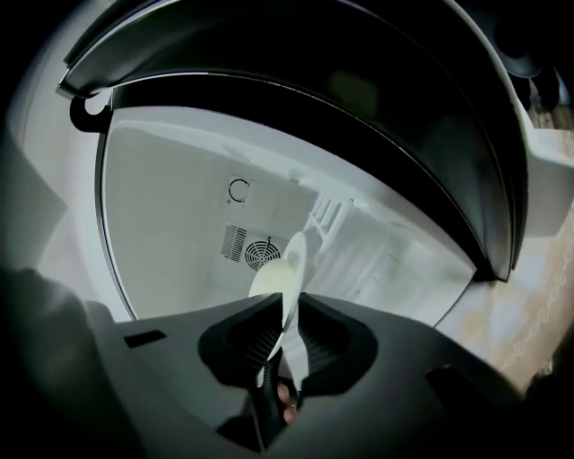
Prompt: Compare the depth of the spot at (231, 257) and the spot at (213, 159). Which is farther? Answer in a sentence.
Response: It would be the spot at (231, 257).

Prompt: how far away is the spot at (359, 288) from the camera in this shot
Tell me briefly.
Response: Roughly 11.7 inches.

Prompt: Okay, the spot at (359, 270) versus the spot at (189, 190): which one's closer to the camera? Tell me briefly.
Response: Should be the spot at (189, 190).

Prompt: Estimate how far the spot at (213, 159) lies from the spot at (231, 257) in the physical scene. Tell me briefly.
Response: Just about 8.6 inches.

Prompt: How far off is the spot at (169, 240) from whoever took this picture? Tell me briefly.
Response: Around 11.3 inches.

